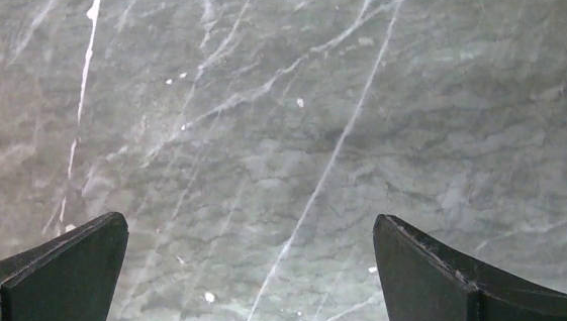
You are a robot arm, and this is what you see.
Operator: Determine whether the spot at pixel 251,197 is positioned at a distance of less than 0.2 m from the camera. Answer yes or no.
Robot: No.
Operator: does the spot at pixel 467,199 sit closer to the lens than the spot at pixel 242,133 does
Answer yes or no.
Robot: Yes.
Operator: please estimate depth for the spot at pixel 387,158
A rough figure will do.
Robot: 0.26 m.
